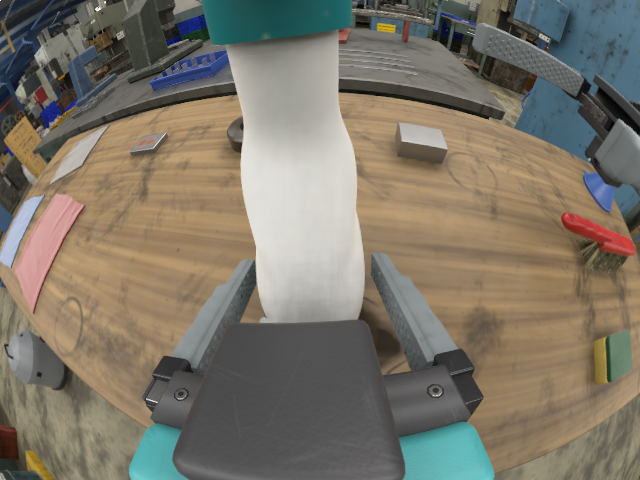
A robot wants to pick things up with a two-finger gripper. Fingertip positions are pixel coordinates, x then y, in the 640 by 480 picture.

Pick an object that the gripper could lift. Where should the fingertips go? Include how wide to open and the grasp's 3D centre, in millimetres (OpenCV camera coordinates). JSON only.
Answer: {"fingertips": [[392, 132], [403, 158]], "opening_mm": 65, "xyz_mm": [114, -140, 321]}

